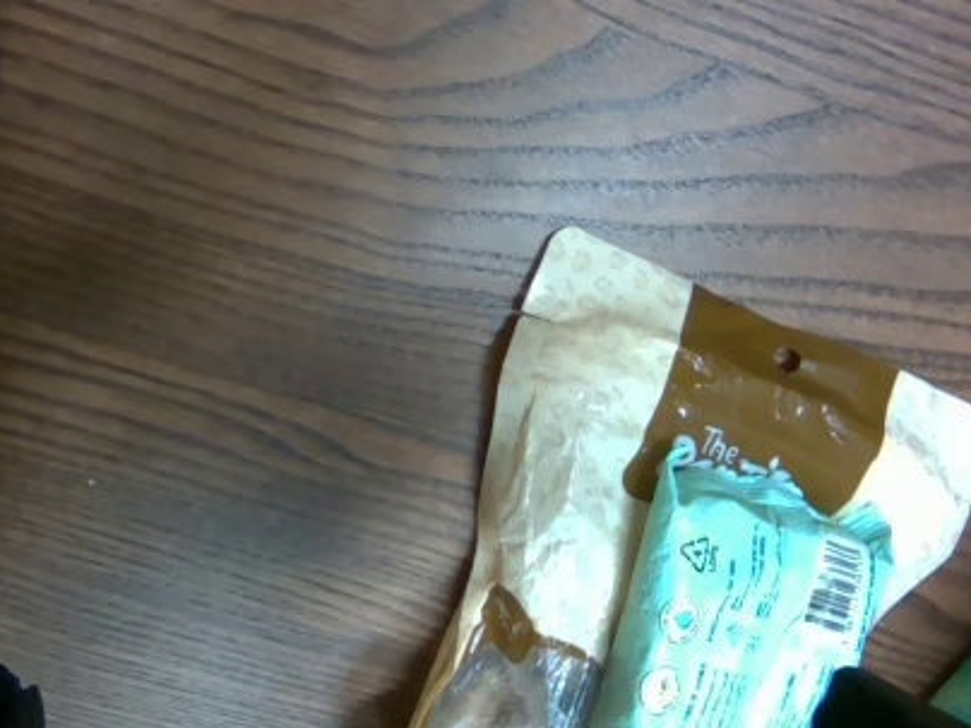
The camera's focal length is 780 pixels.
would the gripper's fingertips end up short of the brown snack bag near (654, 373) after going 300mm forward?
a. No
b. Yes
a
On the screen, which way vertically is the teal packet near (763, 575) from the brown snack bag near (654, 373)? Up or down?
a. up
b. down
b
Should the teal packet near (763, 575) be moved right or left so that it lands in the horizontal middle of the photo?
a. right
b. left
b
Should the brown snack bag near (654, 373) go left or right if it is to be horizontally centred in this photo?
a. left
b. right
a
